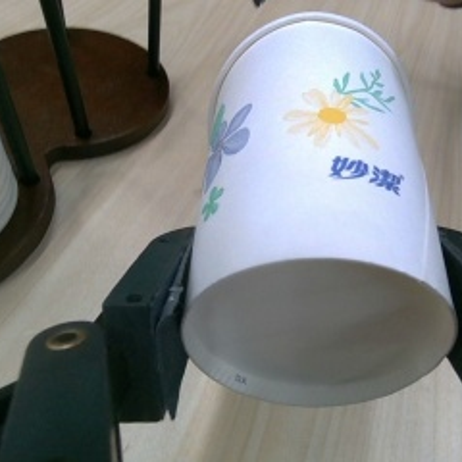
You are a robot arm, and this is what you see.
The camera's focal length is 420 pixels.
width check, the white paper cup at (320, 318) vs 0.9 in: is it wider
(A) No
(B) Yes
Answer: B
